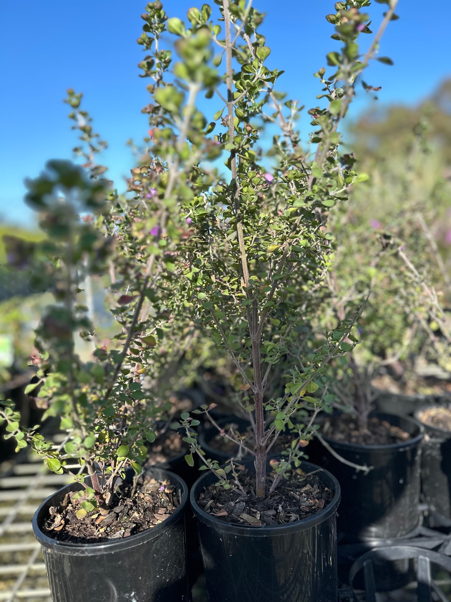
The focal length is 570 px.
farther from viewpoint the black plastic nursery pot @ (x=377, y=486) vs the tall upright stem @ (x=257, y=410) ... black plastic nursery pot
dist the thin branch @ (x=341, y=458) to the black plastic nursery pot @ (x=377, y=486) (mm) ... 78
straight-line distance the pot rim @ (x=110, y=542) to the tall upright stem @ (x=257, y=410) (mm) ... 237
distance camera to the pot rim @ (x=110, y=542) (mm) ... 652
